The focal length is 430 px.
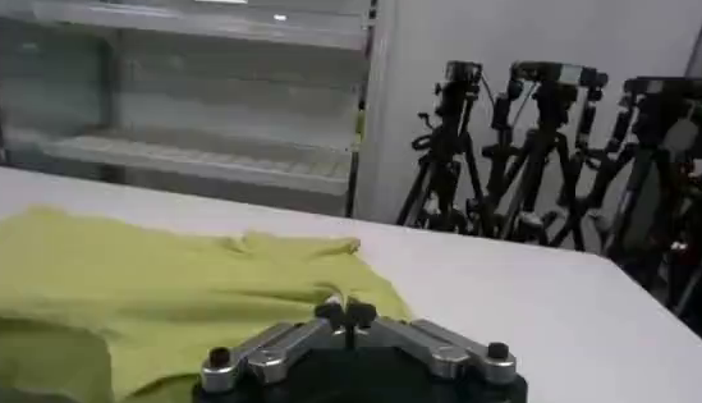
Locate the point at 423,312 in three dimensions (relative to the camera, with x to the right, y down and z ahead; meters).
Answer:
(0.074, 0.114, 0.431)

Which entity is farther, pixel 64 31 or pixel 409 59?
pixel 409 59

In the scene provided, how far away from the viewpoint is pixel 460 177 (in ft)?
4.366

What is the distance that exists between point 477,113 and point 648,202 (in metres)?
0.557

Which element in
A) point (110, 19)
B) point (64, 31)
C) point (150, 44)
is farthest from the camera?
point (150, 44)

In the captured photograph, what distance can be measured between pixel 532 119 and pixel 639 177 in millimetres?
318

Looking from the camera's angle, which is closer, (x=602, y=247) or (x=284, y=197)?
(x=602, y=247)

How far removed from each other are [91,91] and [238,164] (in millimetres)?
647

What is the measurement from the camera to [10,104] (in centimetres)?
109.9

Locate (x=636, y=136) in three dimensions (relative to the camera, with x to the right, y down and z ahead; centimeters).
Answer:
(78.2, -17.8, 119.4)

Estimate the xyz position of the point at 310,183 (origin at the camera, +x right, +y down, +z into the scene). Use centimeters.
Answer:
(-10.8, -4.6, 110.8)

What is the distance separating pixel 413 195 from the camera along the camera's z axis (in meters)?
1.412

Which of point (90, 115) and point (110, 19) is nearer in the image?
point (110, 19)

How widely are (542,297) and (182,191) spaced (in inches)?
52.66

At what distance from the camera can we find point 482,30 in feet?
4.972

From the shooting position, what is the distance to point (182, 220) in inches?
23.06

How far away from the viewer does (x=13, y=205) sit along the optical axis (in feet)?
1.867

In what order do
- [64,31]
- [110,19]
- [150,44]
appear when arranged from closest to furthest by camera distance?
[110,19]
[64,31]
[150,44]

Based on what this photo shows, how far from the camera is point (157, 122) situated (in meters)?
1.504

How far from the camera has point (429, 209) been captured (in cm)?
118.0

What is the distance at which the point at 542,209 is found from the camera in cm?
132.7

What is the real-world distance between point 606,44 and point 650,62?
6.36 inches

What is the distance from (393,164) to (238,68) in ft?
2.089
